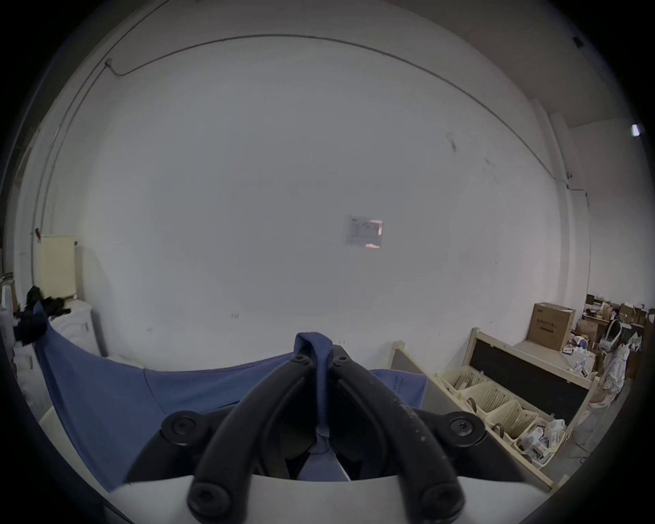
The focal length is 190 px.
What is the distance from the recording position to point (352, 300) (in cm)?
109.0

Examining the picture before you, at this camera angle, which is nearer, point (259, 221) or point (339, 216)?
point (259, 221)

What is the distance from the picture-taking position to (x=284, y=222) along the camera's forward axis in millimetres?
992

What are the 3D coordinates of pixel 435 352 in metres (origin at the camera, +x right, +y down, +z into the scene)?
(0.835, 0.698, 1.246)

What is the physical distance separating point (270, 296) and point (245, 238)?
33.1 centimetres

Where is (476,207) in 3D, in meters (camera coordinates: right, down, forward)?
(1.214, -0.447, 1.236)

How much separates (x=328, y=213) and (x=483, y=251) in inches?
52.58

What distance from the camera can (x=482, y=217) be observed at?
49.37 inches

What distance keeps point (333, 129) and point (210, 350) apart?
1.517 metres

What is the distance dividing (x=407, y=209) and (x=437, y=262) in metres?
0.423

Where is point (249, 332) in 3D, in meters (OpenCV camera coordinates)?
(-0.440, 0.389, 0.986)

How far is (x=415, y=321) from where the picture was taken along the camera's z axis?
1.184 meters

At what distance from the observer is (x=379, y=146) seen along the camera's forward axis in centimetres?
105.6

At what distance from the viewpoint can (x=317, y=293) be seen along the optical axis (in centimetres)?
104.9

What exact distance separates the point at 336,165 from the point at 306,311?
843 millimetres

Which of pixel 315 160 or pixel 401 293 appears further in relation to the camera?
pixel 401 293

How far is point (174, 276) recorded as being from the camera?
88.4 centimetres

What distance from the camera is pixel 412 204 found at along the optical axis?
3.689 feet

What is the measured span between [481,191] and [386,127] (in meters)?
0.991

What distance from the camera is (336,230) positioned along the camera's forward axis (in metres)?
1.047
